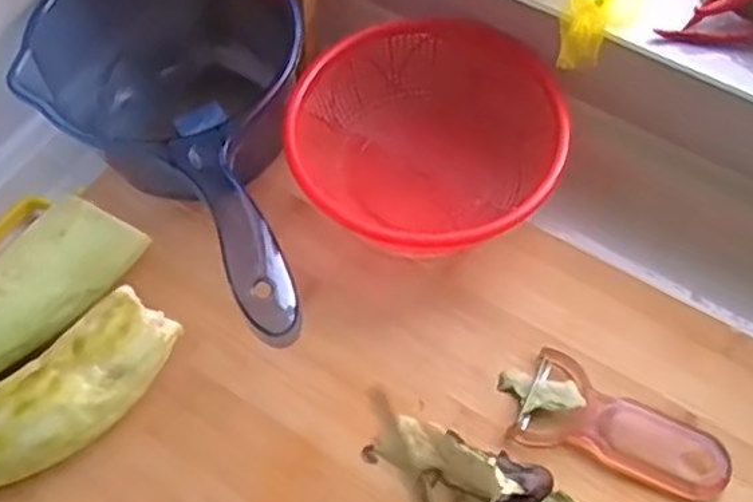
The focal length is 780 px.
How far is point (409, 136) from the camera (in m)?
0.49
